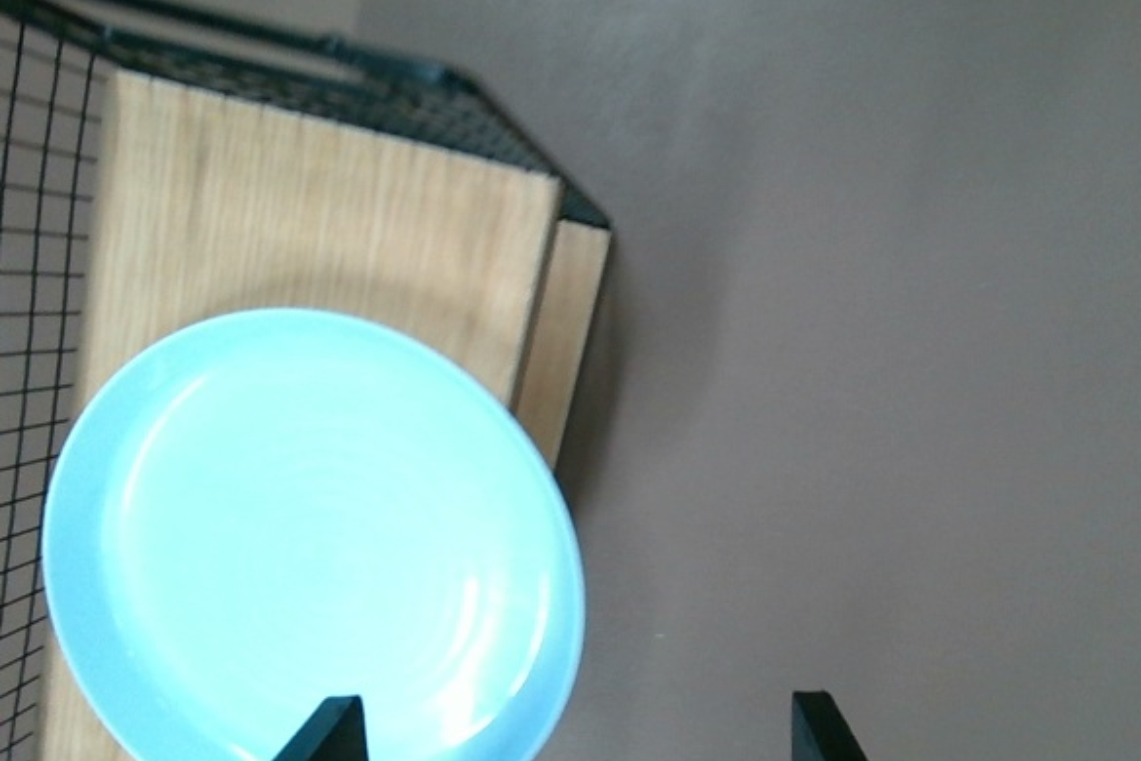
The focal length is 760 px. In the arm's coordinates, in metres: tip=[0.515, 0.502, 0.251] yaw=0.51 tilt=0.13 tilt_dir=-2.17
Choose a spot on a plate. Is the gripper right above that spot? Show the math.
Plate: pixel (297, 514)
Going straight down, the gripper lands at: (660, 464)
Error right in the picture ≈ -0.110 m
Error up in the picture ≈ 0.018 m, ignoring height (the point only appears below the landing spot because of the viewpoint)
Picture right, in the arm's axes = (cos(yaw), sin(yaw)) = (cos(0.51), sin(0.51)) = (0.873, 0.488)
Picture up, in the arm's axes = (-sin(yaw), cos(yaw)) = (-0.488, 0.873)
Move = error right * picture right + error up * picture up = -0.110 * (0.873, 0.488) + 0.018 * (-0.488, 0.873) = (-0.105, -0.038) m
New position = tip + move = (0.515, 0.502) + (-0.105, -0.038) = (0.410, 0.464) m
Distance to move = sqrt((-0.105)^2 + (-0.038)^2) = 0.112 m
Lined up (within 0.02 m)? 0.112 >= 0.02, so no
